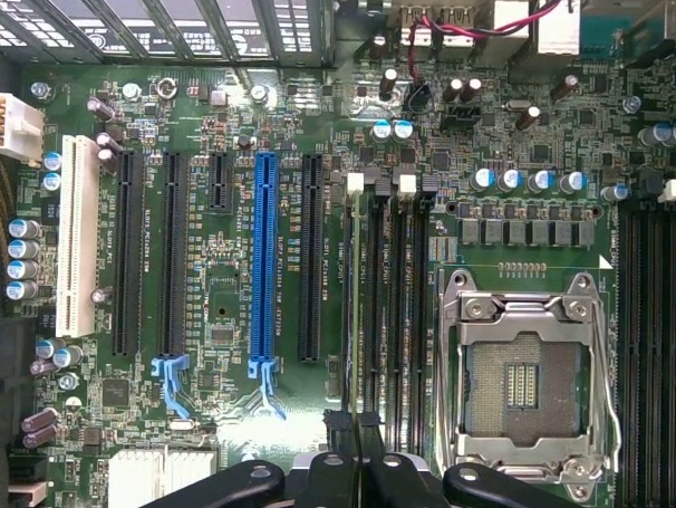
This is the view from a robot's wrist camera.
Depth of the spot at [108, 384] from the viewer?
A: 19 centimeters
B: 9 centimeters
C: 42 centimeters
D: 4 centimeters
A: 19 centimeters
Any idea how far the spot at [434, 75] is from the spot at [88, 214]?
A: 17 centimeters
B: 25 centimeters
A: 17 centimeters
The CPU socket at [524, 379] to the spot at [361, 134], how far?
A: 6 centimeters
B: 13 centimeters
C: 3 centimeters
B: 13 centimeters
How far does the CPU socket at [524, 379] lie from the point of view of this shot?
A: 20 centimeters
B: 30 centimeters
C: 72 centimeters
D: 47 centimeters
A: 20 centimeters
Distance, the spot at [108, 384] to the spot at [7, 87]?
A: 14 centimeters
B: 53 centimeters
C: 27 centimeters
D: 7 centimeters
A: 14 centimeters
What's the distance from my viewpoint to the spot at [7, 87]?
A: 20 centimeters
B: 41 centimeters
A: 20 centimeters
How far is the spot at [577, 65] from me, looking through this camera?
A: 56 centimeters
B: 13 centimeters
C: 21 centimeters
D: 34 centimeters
C: 21 centimeters
